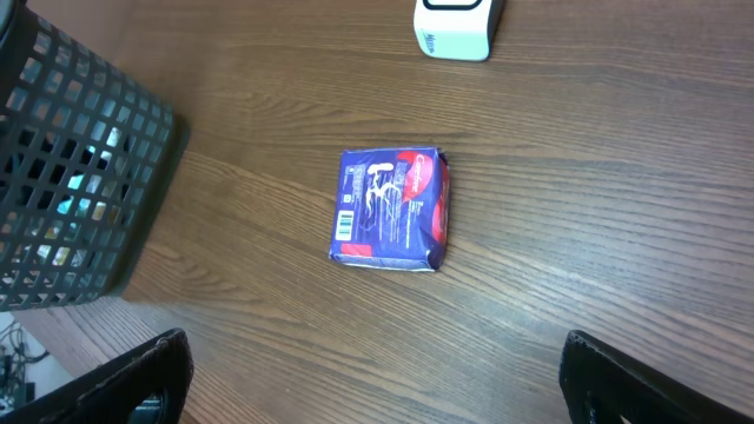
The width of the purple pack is 12 centimetres.
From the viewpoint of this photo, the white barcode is 42 centimetres away.
